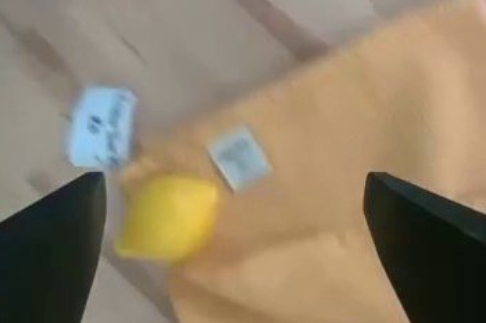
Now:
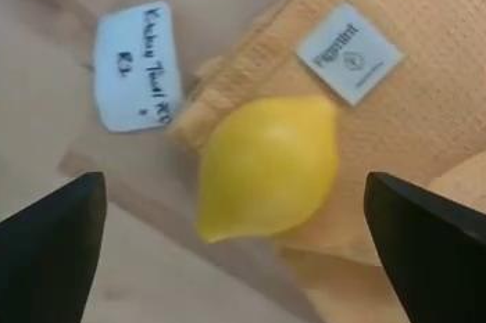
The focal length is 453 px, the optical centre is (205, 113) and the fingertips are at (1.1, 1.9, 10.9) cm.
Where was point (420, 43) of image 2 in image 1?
[284, 163]
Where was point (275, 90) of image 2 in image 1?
[189, 169]
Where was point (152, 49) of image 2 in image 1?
[115, 120]
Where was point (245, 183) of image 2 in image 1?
[153, 225]
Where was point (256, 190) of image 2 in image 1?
[159, 231]
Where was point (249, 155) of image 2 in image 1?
[160, 210]
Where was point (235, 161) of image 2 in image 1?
[150, 209]
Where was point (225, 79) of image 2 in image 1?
[159, 154]
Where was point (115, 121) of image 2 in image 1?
[78, 160]
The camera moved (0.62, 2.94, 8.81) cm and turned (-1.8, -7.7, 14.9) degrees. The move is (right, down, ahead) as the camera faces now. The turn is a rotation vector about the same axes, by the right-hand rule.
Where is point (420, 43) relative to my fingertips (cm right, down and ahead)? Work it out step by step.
In image 1: (284, 163)
Lens distortion: small
Corrected for the turn = (284, 163) rotated by (1.8, 7.7, -14.9) degrees = (357, 120)
Disparity in y = 120 - 43 = 77 px
Pixels from centre = 120 - 113 = 7 px
Depth = (focal length * move down - pixels from centre * move ahead) / disparity = (453 * 2.94 - 7 * 8.81) / 77 = (1331.82 - 61.67) / 77 = 1270.15 / 77 = 16.5 cm
Right of the camera = (x - centre x) * depth / focal length = (420 - 205) * 16.5 / 453 = 7.8 cm
Down from the camera = (y - centre y) * depth / focal length = (43 - 113) * 16.5 / 453 = -2.5 cm
From the fingertips = (right, down, depth) - fingertips = (7.8, -2.5, 16.5) - (1.1, 1.9, 10.9) = (6.7, -4.4, 5.6) cm
If I closed now, would that point be between the fingertips? no
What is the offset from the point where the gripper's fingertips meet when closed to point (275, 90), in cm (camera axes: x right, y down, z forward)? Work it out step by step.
In image 1: (189, 169)
Lens distortion: small
Corrected for the turn = (189, 169) rotated by (1.8, 7.7, -14.9) degrees = (262, 149)
Disparity in y = 149 - 90 = 59 px
Pixels from centre = 149 - 113 = 36 px
Depth = (focal length * move down - pixels from centre * move ahead) / disparity = (453 * 2.94 - 36 * 8.81) / 59 = (1331.82 - 317.16) / 59 = 1014.66 / 59 = 17.2 cm
Right of the camera = (x - centre x) * depth / focal length = (275 - 205) * 17.2 / 453 = 2.7 cm
Down from the camera = (y - centre y) * depth / focal length = (90 - 113) * 17.2 / 453 = -0.9 cm
From the fingertips = (right, down, depth) - fingertips = (2.7, -0.9, 17.2) - (1.1, 1.9, 10.9) = (1.6, -2.8, 6.3) cm
If I closed now, would that point be between the fingertips? no
